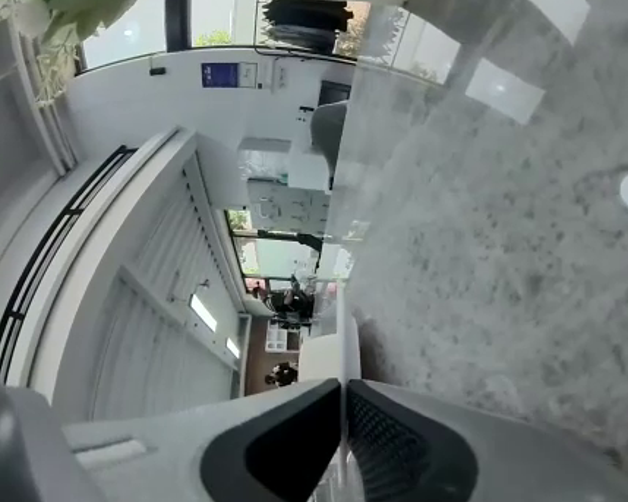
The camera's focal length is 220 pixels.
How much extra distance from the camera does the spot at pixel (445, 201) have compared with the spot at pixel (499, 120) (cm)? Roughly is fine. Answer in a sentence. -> The spot at pixel (445, 201) is farther by 3 centimetres.
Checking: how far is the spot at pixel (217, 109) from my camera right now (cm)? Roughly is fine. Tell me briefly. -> 257 centimetres or so.
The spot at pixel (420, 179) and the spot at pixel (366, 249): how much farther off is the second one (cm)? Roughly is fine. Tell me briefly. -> 8 centimetres farther.
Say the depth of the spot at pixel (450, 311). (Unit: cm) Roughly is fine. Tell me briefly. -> 7 centimetres.
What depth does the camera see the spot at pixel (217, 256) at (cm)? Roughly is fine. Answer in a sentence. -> I'd say 476 centimetres.
